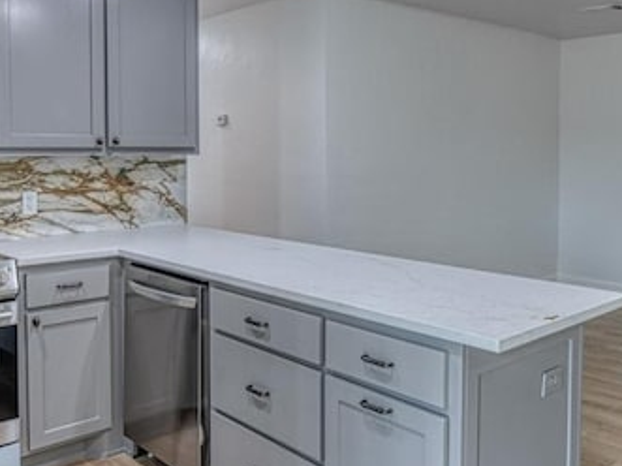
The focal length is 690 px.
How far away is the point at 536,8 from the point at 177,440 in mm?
3787

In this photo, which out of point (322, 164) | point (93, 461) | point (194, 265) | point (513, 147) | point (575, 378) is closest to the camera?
point (575, 378)

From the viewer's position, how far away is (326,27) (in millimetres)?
4217

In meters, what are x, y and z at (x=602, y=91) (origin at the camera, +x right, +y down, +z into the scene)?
(2.60, -1.27, 6.03)

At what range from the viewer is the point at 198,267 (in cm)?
252

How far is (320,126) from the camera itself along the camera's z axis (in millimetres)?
4268

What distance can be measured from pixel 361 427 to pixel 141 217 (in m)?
2.11

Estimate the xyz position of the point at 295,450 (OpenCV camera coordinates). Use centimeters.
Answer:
(-5, 67, 223)

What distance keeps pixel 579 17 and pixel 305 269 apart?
12.5ft

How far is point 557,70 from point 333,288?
4966 mm

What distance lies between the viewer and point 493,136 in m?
5.56

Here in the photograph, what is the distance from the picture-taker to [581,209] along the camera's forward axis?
6318 mm

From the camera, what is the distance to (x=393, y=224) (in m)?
4.76

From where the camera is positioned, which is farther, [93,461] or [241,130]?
[241,130]

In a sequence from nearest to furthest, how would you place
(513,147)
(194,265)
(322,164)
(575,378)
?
1. (575,378)
2. (194,265)
3. (322,164)
4. (513,147)

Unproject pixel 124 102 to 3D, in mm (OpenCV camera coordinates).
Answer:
(-872, -615, 3193)

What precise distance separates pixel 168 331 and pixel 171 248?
14.6 inches

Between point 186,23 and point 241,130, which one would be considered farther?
point 241,130

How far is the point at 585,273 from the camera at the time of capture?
6.33m

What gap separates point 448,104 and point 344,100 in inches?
44.3

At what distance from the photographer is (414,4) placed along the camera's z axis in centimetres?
465

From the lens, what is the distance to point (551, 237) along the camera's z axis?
6410 mm

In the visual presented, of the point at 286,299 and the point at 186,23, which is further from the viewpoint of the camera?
the point at 186,23
